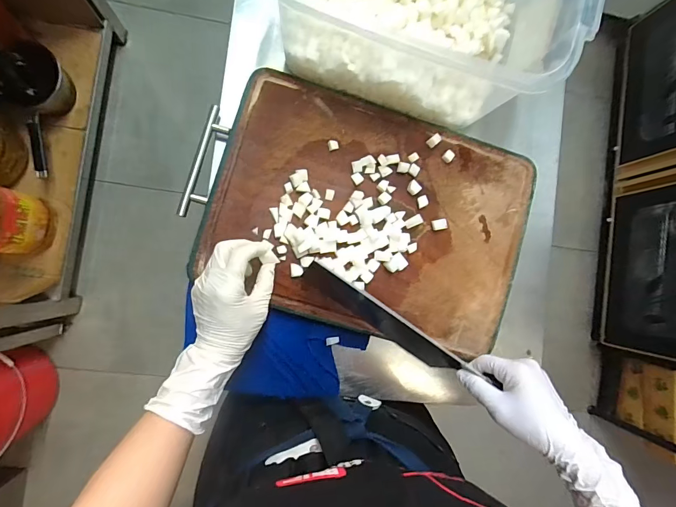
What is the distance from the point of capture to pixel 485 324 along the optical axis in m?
0.512

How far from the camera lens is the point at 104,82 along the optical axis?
1163 millimetres

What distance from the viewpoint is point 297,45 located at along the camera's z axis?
1.496 ft

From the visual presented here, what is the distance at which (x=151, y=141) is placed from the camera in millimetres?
1329

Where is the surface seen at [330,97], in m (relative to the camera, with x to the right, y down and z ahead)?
(-0.010, -0.208, 0.503)

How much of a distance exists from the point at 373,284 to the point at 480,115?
0.874ft

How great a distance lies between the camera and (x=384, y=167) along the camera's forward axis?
1.631 ft

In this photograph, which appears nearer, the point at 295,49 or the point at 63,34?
the point at 295,49

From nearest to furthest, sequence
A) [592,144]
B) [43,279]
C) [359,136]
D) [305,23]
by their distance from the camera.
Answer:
[305,23] → [359,136] → [43,279] → [592,144]

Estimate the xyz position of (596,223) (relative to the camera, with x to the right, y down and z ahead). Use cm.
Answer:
(94.1, -11.1, 137.1)

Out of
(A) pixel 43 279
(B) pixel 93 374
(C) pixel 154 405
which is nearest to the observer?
(C) pixel 154 405

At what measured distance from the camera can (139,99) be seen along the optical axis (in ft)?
4.029

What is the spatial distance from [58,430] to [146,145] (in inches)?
37.19

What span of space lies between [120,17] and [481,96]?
1.242 metres

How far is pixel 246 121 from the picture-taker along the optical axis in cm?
48.2

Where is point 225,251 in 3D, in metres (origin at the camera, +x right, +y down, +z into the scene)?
(-0.116, -0.003, 0.391)

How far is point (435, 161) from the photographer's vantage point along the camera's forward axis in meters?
0.510

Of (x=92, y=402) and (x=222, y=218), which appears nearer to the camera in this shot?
(x=222, y=218)

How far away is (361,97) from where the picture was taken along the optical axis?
19.74 inches

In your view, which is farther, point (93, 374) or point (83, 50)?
point (93, 374)

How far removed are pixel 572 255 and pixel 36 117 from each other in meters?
1.707

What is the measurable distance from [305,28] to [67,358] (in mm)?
1240

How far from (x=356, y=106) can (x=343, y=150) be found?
2.60 inches
